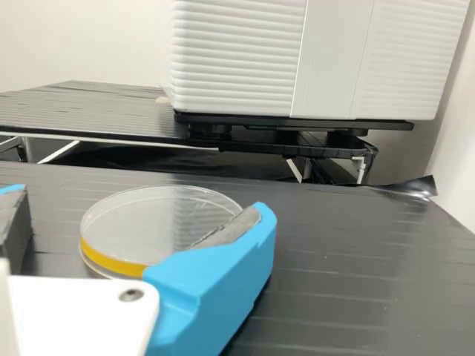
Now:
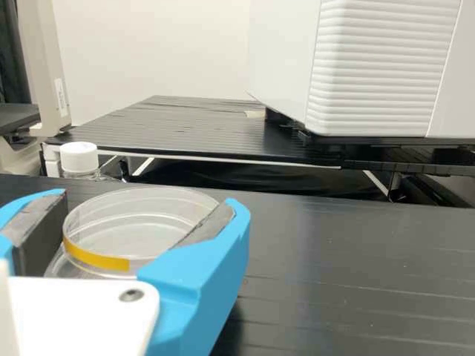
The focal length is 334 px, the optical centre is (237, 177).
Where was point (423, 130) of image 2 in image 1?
[287, 109]
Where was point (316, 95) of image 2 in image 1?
[173, 69]
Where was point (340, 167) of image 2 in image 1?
[219, 149]
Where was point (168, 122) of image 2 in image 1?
[59, 104]
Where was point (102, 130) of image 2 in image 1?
out of view
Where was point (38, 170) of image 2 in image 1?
out of view
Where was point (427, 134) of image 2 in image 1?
[291, 115]
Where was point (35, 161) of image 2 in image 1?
out of view
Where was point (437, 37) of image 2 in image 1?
[289, 10]
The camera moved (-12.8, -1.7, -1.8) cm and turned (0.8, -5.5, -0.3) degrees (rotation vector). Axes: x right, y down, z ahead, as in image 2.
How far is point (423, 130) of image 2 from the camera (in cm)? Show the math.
In image 1: (287, 109)
Lens distortion: small
With the camera's turn undone = (287, 109) rotated by (-0.8, 5.5, 0.3) degrees = (321, 113)
Parallax in x = 321 - 423 = -102 px
Pixels from centre = 321 - 237 = 84 px
Depth = (focal length * move right - pixels from centre * move ahead) / parallax = (334 * (-12.8) - 84 * (-1.8)) / (-102) = (-4275.2 - (-151.2)) / (-102) = -4124 / (-102) = 40.4 cm
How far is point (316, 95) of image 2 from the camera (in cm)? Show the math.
In image 1: (173, 69)
Lens distortion: small
With the camera's turn undone = (173, 69) rotated by (-0.8, 5.5, 0.3) degrees = (206, 75)
Parallax in x = 206 - 316 = -110 px
Pixels from centre = 206 - 237 = -31 px
Depth = (focal length * move right - pixels from centre * move ahead) / parallax = (334 * (-12.8) - (-31) * (-1.8)) / (-110) = (-4275.2 - 55.8) / (-110) = -4331 / (-110) = 39.4 cm
